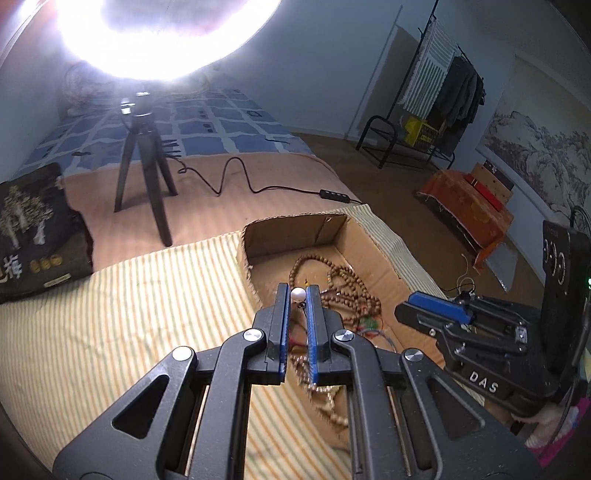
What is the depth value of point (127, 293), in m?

roughly 0.203 m

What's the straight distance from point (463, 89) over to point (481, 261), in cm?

roughly 153.6 cm

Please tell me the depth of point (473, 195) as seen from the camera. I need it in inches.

roughly 47.2 in

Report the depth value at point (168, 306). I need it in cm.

roughly 21.5 cm

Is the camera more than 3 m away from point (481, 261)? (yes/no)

no

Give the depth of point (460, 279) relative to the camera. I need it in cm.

roughly 97.6 cm

